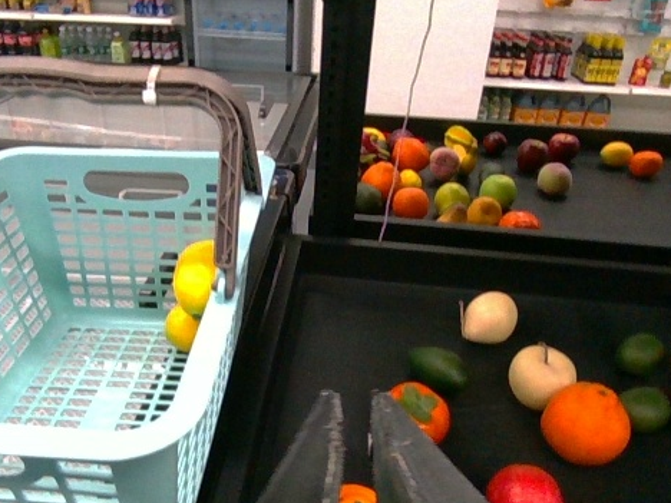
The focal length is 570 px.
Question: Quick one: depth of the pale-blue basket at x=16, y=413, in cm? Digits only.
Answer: 48.1

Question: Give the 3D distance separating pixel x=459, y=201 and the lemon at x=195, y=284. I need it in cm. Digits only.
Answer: 85.5

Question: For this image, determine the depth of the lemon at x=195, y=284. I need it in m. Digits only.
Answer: 0.497

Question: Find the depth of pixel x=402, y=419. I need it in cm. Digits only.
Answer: 8.8

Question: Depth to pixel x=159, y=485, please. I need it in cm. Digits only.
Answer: 26.7

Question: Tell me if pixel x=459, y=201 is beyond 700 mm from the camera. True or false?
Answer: True

